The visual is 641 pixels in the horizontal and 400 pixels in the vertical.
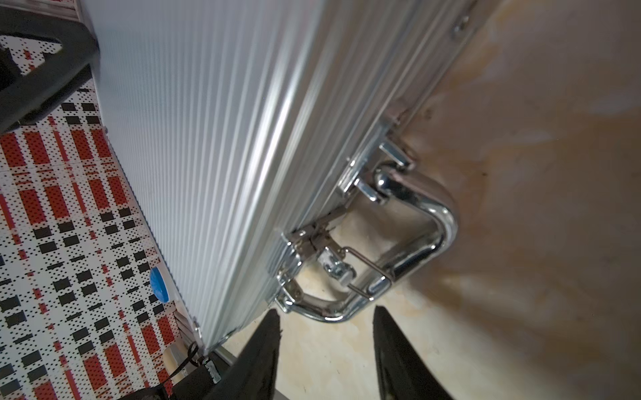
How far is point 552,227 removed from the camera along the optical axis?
0.07 meters

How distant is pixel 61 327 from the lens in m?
0.48

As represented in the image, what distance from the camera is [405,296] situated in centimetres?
10.7

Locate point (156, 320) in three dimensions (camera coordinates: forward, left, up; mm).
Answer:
(595, 435, -297)

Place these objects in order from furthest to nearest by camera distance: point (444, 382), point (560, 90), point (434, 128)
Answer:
point (444, 382) > point (434, 128) > point (560, 90)

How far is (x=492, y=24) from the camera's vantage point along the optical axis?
6.6cm

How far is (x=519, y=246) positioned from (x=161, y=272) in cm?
53.6

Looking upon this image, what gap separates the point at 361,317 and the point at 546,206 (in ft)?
0.32

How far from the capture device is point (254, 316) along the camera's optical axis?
0.14 m

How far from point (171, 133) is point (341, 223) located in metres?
0.09

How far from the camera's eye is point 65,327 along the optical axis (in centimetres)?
48.2

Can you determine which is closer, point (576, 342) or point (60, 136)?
point (576, 342)

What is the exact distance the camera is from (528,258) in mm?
73

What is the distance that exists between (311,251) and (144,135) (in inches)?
4.39

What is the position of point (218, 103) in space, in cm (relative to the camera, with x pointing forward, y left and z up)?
(6.4, 2.9, 2.6)

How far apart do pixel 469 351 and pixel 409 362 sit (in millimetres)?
44

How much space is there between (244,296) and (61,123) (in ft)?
2.37

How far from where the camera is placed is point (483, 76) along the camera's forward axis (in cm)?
7.0

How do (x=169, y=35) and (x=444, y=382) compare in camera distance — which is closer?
(x=169, y=35)

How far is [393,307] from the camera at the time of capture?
113 millimetres

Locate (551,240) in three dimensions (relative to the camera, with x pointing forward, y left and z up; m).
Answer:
(0.069, -0.070, -0.012)

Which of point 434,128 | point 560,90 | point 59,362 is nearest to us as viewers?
point 560,90
